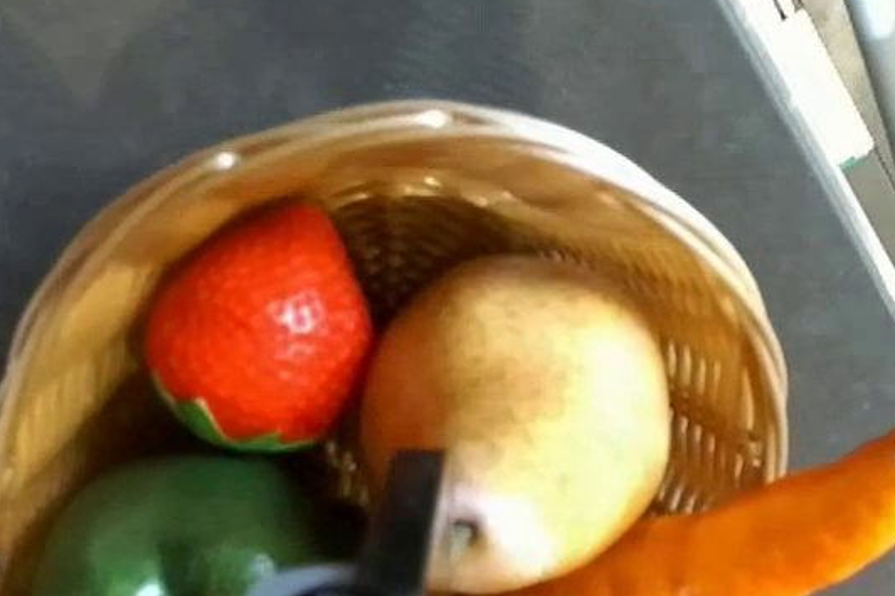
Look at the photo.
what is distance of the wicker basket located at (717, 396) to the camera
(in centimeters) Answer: ~25.3cm
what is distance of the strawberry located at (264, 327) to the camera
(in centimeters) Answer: ~22.0cm
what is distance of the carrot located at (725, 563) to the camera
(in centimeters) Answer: ~22.2cm
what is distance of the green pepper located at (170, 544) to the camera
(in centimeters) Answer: ~21.8cm
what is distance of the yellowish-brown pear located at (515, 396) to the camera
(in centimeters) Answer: ~21.8cm
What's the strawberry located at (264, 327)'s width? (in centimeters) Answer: ~4.0cm
